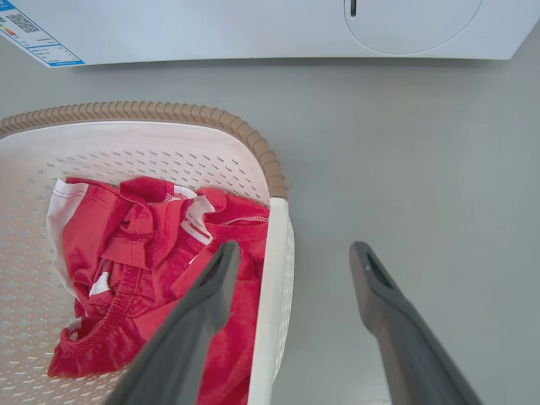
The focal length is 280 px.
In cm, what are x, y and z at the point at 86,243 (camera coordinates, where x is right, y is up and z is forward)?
(-16.5, -3.8, 25.3)

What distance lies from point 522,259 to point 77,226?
367mm

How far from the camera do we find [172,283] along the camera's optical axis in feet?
0.741

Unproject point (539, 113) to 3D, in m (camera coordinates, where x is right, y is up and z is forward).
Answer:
(0.217, 0.073, 0.205)

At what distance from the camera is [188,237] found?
0.244 meters

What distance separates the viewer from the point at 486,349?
0.170 metres

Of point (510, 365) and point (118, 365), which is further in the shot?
point (118, 365)

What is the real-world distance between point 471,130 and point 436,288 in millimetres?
133

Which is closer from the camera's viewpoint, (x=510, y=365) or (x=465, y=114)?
(x=510, y=365)

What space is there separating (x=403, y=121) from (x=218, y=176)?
164 millimetres

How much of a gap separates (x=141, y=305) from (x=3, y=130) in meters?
0.162

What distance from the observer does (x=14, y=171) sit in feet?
0.728

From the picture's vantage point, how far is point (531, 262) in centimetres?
17.7

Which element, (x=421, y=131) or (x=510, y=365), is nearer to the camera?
(x=510, y=365)

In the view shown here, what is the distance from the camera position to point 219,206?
0.233 metres

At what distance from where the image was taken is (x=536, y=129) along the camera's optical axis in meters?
0.202

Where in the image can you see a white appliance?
(210, 27)

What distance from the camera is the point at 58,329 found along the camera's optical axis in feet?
0.793
